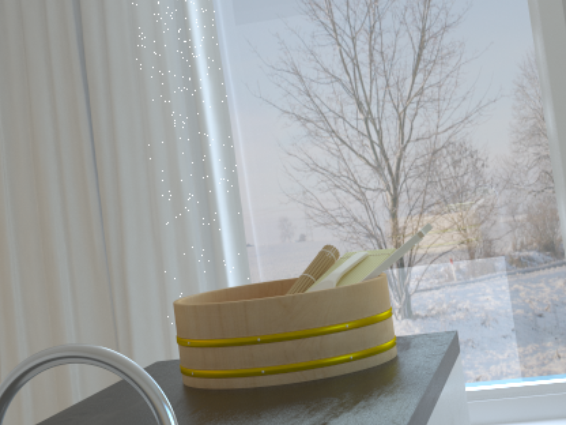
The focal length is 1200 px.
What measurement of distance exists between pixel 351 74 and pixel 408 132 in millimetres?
236

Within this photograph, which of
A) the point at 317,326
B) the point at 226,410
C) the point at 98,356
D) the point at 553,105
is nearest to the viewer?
the point at 98,356

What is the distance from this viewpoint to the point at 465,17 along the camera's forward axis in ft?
11.1

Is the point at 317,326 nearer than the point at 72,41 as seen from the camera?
Yes

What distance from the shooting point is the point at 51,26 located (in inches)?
136

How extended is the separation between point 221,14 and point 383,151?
0.63 m

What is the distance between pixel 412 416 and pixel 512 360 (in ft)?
6.22

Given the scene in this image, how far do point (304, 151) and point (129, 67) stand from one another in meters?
0.56

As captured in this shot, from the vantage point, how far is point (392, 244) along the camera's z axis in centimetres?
345

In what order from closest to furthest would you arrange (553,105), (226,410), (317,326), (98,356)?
1. (98,356)
2. (226,410)
3. (317,326)
4. (553,105)

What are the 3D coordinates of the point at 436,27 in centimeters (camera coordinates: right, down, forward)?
(44, -52, 340)

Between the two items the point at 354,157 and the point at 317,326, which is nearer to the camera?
the point at 317,326

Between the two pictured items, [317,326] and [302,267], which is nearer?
[317,326]

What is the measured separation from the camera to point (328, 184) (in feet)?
11.4

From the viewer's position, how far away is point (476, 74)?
3.38 metres

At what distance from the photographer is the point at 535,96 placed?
11.0 feet

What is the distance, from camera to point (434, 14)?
3394 millimetres

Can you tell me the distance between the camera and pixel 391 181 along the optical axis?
3444 mm

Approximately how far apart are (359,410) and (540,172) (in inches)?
73.4

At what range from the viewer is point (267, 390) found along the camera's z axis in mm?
1901

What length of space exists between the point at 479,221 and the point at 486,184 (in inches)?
4.1

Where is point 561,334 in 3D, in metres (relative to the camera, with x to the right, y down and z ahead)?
(0.77, 0.33, 3.36)

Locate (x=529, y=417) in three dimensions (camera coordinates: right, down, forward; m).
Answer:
(0.68, 0.56, 3.36)
